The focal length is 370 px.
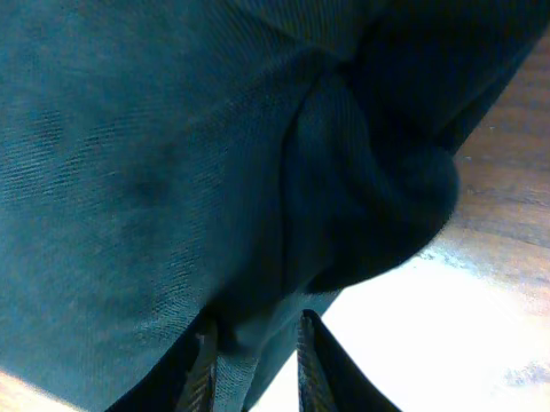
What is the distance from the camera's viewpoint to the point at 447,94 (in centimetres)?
8.8

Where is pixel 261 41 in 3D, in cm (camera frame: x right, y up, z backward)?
(-0.3, 3.6, -8.0)

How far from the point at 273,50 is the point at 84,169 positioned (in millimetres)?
55

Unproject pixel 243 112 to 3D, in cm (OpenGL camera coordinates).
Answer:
(-0.7, 2.2, -8.7)

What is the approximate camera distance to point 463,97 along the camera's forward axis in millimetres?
89

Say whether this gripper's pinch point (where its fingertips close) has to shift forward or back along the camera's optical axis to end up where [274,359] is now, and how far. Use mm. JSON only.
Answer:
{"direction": "forward", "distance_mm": 28}

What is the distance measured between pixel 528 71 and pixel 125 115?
9.6cm

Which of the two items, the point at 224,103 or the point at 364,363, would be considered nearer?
the point at 224,103

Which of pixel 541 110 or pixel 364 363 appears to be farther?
pixel 364 363

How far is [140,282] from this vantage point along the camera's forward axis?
0.100 m

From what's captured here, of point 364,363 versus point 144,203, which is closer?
point 144,203

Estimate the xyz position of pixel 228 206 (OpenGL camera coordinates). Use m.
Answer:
(-0.012, 0.000, -0.094)

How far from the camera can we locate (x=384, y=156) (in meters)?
0.090

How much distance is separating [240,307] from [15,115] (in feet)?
0.249

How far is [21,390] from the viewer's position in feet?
0.669

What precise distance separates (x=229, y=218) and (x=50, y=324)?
2.67 inches

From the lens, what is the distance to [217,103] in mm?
85

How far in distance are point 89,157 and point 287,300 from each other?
0.063 meters

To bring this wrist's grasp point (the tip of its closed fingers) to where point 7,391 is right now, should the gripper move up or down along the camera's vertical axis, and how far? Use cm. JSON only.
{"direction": "down", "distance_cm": 7.5}

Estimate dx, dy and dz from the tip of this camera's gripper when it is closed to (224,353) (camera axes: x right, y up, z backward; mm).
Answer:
(-9, -6, -7)

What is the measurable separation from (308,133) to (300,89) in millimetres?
10

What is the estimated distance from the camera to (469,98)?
9.0 centimetres

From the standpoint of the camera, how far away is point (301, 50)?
8.3cm

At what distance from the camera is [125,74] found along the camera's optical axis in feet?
0.269

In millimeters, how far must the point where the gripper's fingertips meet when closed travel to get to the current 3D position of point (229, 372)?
18
